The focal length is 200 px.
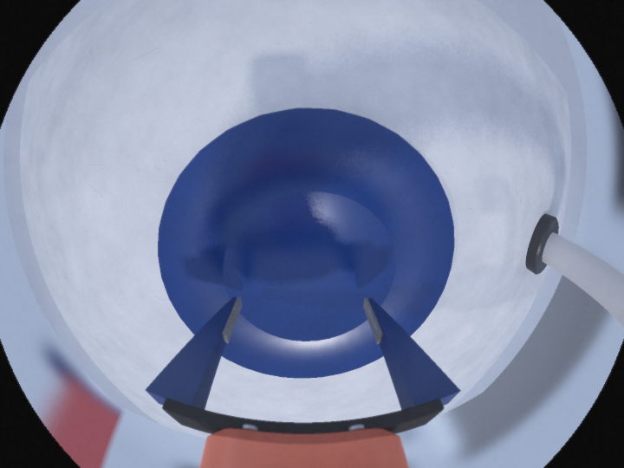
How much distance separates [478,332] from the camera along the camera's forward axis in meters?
0.209

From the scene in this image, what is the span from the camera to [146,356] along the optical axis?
0.571 feet

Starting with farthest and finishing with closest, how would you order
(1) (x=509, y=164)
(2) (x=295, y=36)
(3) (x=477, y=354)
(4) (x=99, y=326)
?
(3) (x=477, y=354)
(4) (x=99, y=326)
(1) (x=509, y=164)
(2) (x=295, y=36)

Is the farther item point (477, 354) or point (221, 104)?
point (477, 354)

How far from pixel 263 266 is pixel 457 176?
16.1cm

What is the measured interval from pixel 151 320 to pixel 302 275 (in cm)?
17.0

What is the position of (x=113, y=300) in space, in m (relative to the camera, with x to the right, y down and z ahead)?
(-0.218, 0.073, 0.141)

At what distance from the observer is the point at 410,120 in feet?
0.367

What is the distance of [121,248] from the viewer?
0.124 meters

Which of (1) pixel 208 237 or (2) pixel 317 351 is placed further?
(2) pixel 317 351

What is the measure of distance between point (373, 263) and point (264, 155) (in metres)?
0.101

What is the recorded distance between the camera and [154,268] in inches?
5.23

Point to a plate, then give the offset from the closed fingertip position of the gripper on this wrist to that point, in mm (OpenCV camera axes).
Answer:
(306,239), offset (3, -42, 1)

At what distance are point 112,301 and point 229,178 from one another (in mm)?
209

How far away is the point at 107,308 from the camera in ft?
0.476

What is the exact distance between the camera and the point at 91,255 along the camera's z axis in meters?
0.122

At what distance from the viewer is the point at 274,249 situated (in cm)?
13.1

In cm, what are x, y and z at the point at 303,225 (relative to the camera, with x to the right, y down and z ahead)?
(-0.5, -0.5, 12.7)
